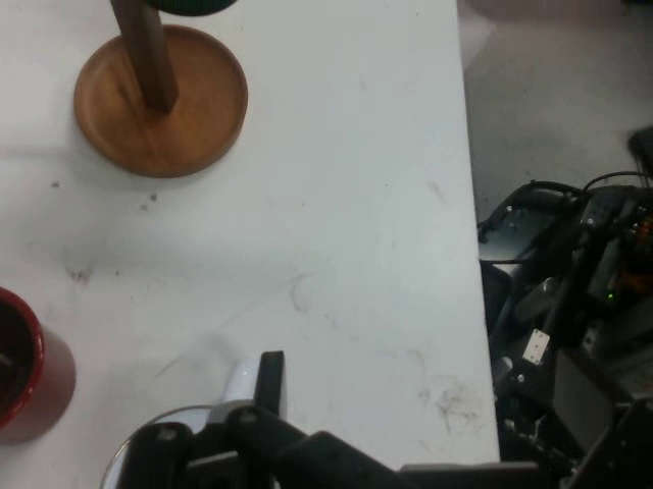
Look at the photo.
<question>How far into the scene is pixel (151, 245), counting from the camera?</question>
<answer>51.5 centimetres</answer>
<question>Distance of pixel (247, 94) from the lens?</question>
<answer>55.8 centimetres</answer>
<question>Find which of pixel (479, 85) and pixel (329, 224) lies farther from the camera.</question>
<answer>pixel (479, 85)</answer>
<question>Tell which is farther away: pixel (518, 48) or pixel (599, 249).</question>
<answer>pixel (518, 48)</answer>
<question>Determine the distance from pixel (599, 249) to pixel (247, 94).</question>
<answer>52.9 centimetres</answer>
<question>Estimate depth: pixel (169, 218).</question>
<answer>52.5 centimetres</answer>
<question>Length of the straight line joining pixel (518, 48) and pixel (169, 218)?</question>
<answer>106.2 centimetres</answer>
